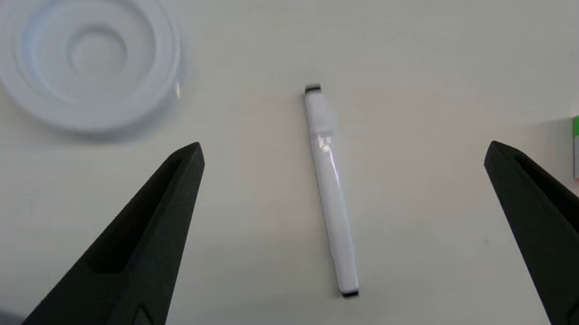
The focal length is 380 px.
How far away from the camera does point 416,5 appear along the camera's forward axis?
30.9cm

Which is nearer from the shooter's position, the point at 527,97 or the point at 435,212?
the point at 435,212

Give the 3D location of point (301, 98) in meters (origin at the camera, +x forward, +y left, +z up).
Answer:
(0.287, -0.010, 0.048)

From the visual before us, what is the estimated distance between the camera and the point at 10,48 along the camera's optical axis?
0.24 meters

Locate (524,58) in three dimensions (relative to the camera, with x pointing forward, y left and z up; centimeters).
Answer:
(31.1, -20.6, 9.2)

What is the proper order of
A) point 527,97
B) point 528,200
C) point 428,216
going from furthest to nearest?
point 527,97, point 428,216, point 528,200

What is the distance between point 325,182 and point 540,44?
0.23 meters

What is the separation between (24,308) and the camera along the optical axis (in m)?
0.25

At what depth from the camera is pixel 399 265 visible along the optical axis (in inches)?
10.73

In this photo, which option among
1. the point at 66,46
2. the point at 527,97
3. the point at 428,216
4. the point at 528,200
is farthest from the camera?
the point at 527,97

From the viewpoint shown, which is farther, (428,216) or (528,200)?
(428,216)

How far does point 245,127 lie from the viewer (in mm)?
279

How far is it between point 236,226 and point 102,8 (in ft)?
0.55

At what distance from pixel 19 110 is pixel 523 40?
1.300ft

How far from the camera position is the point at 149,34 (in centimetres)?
25.1

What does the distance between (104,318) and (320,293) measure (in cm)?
21.7

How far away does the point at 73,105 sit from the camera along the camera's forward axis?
0.24m

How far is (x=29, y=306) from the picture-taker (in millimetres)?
247

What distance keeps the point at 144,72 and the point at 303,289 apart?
0.594 feet

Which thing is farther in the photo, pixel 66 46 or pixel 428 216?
pixel 428 216

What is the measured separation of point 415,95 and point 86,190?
0.824 feet

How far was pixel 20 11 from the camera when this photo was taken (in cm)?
24.1

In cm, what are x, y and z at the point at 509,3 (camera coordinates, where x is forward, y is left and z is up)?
(31.9, -19.7, 14.3)
